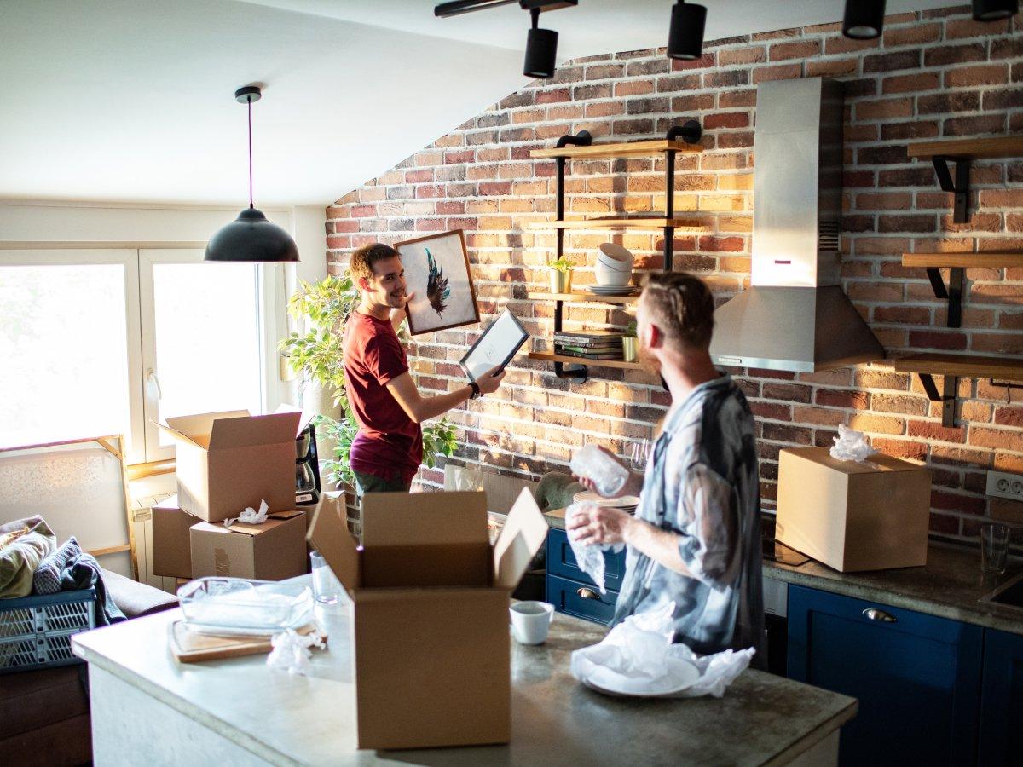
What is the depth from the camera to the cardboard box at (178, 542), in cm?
440.2
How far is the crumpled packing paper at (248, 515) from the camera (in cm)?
420.7
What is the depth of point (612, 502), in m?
3.41
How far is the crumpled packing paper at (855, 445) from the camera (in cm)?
304.1
